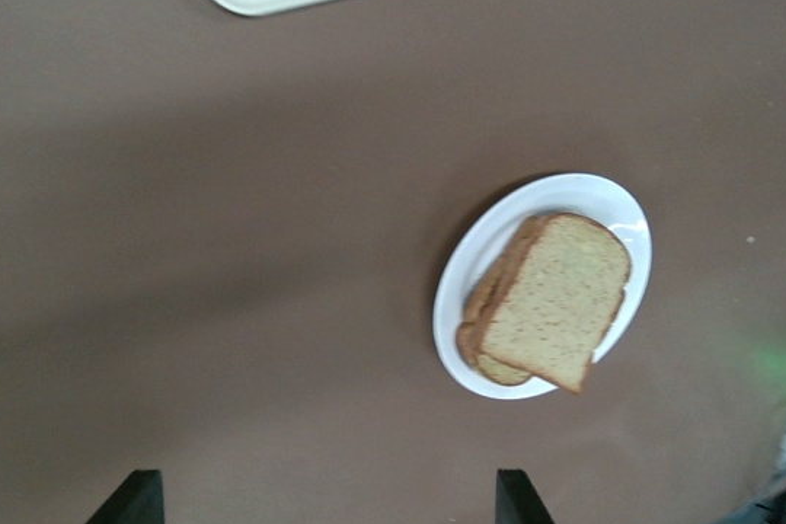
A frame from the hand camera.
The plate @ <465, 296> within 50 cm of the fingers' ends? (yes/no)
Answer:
Yes
